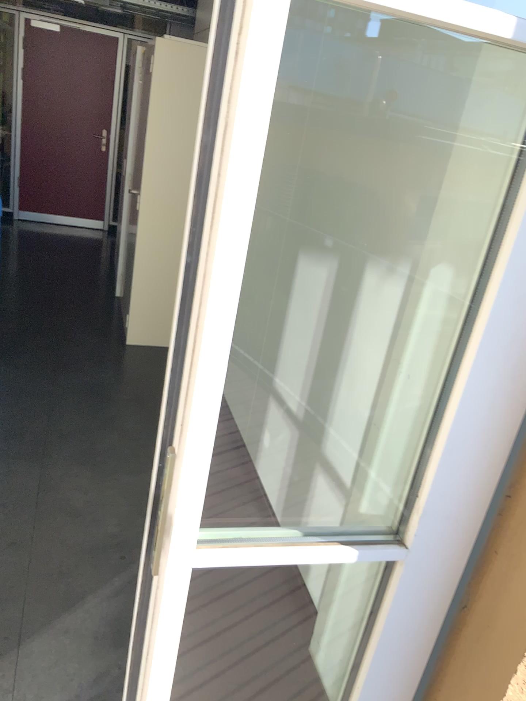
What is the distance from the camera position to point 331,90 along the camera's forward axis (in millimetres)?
2193

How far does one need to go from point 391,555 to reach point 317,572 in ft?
2.28

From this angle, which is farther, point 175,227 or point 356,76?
point 175,227

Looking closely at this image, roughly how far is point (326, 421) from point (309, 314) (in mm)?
441

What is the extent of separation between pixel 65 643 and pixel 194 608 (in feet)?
1.35

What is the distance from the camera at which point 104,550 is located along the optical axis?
218 centimetres

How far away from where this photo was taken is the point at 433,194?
149 cm

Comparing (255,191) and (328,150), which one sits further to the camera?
(328,150)

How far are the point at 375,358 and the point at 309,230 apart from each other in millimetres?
778

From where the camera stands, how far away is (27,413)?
9.68 feet

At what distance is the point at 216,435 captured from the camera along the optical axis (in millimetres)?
2656

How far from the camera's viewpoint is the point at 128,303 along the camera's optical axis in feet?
13.4

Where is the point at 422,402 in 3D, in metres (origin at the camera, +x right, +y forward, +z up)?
(0.38, 1.41, -0.13)

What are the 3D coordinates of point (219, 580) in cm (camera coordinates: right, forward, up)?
(-14, 184, -73)

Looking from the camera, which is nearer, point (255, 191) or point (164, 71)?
point (255, 191)

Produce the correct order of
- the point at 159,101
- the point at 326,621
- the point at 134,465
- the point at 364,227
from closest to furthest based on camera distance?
the point at 326,621, the point at 364,227, the point at 134,465, the point at 159,101

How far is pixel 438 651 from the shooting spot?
3.77 ft

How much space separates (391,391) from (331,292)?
0.60 meters

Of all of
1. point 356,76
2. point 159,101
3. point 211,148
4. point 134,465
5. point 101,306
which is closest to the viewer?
point 211,148

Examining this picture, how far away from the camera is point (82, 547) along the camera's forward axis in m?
2.18

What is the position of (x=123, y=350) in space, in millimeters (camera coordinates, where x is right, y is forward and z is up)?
(-943, 3928, -14)

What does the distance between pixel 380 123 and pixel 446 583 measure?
1325 mm

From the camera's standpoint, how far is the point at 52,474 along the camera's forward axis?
8.36ft
